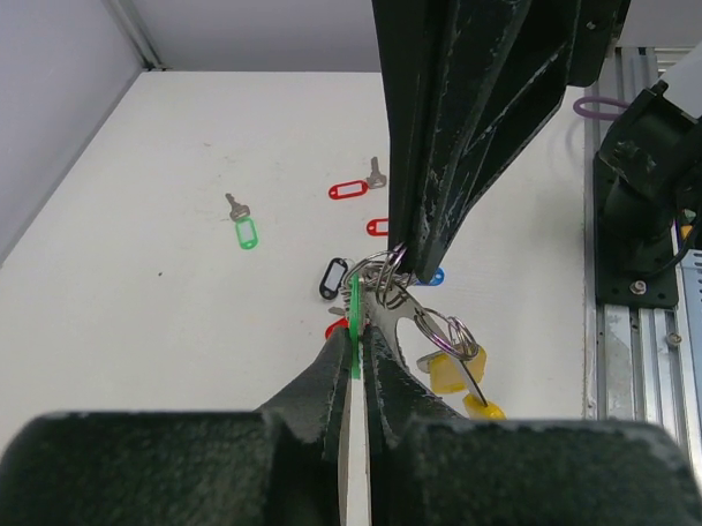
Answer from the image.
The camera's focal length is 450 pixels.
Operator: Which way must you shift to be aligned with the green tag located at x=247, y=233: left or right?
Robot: left
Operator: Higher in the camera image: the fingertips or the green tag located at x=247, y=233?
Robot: the green tag located at x=247, y=233
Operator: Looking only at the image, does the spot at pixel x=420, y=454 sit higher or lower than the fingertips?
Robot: lower
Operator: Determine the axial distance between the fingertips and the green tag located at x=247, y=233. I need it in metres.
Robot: 0.308
